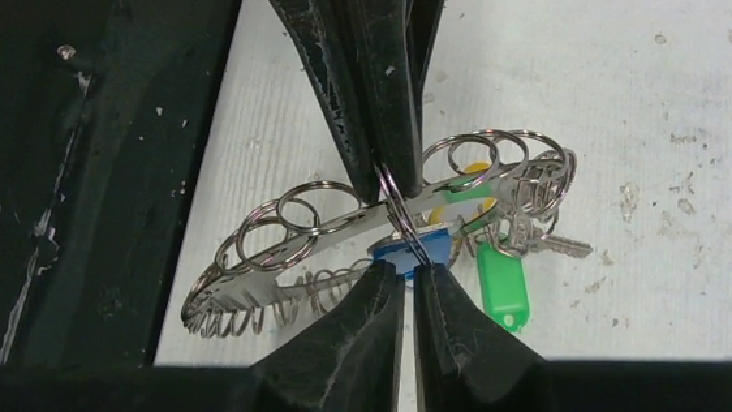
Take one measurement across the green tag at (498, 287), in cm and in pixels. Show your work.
Physical span ≈ 2.3 cm
Endpoints: (482, 290), (526, 284)
Span in the image = √((526 - 482)² + (290 - 284)²) = 44 px
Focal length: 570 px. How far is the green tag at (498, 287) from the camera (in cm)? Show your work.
Distance = focal length · physical span / span in the image = 570 · 2.3 / 44 = 29.8 cm
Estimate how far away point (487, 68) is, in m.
0.315
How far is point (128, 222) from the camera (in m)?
0.282
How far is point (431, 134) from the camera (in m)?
0.304
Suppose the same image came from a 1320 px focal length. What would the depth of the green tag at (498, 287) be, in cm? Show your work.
Distance = focal length · physical span / span in the image = 1320 · 2.3 / 44 = 69.0 cm
